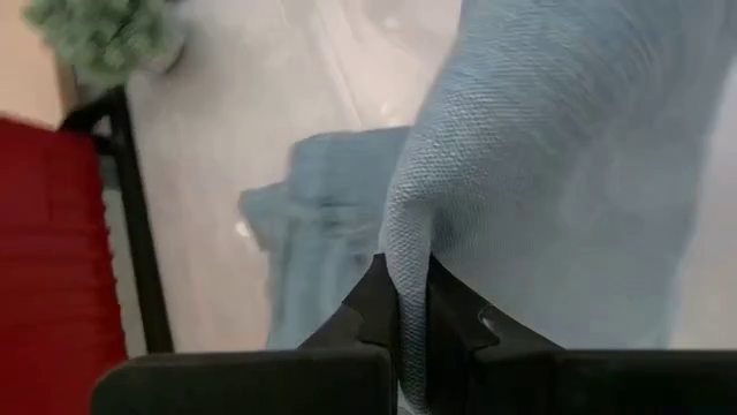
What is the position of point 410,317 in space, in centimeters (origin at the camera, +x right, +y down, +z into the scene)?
(0.8, 2.3, 8.2)

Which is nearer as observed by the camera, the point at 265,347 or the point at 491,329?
the point at 491,329

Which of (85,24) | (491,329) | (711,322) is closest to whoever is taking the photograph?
(491,329)

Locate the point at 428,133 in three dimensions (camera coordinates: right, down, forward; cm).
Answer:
(1.5, -2.1, 9.9)

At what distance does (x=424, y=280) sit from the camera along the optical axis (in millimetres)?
86

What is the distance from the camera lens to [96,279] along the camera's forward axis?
0.416 metres

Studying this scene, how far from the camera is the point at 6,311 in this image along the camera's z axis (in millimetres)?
333

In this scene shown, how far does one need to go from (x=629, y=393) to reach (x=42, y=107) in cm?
70.7

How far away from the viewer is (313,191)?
1.152ft

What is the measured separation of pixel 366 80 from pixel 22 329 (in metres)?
0.398

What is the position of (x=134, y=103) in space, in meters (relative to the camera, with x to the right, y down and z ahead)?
(-0.331, -0.150, 0.515)

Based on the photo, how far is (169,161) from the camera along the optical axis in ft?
1.550

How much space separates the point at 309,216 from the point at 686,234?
0.959 ft

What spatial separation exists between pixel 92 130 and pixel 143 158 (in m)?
0.088

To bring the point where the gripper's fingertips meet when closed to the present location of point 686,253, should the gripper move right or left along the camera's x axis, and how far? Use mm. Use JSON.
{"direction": "right", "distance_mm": 204}

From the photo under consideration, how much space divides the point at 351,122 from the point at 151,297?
1.032 feet

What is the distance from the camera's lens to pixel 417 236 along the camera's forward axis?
90 mm

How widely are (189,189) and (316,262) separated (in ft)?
0.700

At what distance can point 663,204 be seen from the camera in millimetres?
243

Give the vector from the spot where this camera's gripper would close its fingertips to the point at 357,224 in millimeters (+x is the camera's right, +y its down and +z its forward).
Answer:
(-23, -7, 223)

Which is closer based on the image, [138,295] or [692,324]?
[692,324]

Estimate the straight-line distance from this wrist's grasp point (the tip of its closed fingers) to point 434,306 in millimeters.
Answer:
33

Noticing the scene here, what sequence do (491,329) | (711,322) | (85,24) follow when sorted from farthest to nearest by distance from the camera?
1. (85,24)
2. (711,322)
3. (491,329)

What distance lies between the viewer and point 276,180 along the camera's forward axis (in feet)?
1.320

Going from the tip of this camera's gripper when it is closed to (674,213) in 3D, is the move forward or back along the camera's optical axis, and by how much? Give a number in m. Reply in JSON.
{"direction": "forward", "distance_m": 0.137}

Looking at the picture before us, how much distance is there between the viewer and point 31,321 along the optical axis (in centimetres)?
34.7

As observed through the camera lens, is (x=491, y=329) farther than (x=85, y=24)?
No
